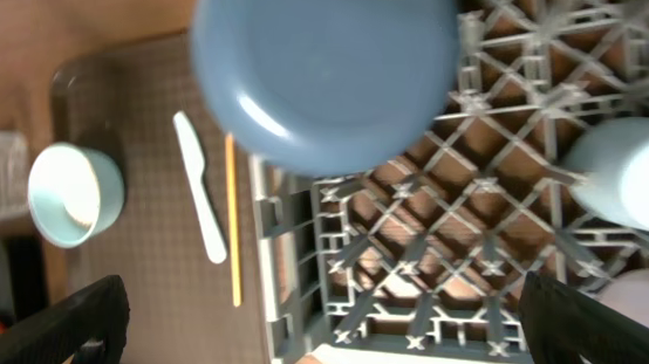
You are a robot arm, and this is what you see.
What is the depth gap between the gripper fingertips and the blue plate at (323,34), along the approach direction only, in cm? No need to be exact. 18 centimeters
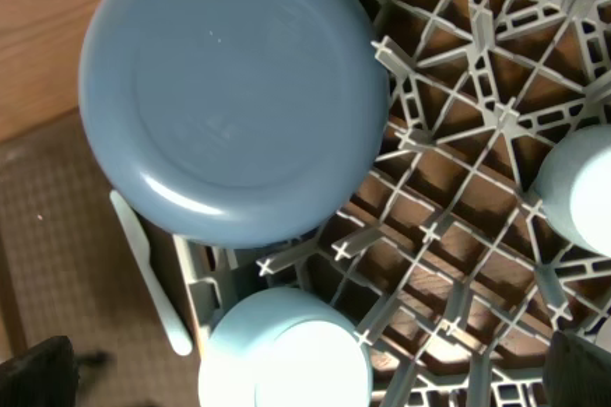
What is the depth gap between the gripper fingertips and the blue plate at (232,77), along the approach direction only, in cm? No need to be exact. 19 centimeters
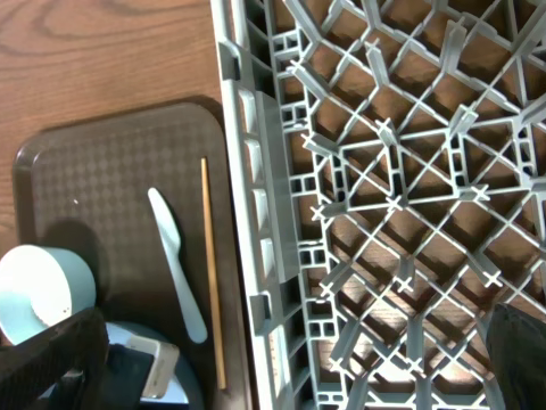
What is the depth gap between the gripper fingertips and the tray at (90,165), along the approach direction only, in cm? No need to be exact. 34 centimeters
